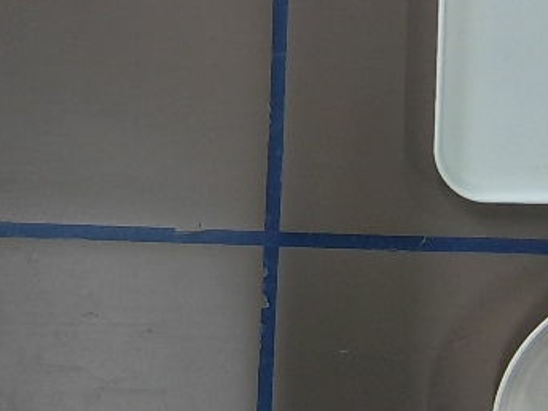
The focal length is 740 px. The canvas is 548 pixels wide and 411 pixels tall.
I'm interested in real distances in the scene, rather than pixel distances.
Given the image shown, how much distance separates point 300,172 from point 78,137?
0.486 feet

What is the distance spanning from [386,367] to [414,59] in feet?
0.675

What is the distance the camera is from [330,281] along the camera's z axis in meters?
0.494

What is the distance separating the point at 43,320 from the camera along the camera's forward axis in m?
0.487

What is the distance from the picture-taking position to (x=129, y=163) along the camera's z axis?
0.485 m

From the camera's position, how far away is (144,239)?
1.600 feet

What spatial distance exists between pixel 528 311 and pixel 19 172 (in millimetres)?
351

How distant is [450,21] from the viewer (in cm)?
48.7

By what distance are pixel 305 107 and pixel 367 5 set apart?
0.257ft

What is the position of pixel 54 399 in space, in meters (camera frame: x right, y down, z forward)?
(-0.147, 0.130, 0.490)

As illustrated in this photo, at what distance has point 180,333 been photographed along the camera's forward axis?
1.612 ft

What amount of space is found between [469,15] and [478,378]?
0.242 meters

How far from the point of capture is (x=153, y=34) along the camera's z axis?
48.1 cm

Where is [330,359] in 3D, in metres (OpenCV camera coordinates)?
(0.038, 0.103, 0.496)

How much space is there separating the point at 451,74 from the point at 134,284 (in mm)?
252

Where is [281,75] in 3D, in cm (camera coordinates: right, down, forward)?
(0.5, -8.6, 48.5)

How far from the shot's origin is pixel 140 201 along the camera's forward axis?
48.6 cm

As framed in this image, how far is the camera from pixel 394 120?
0.490 metres
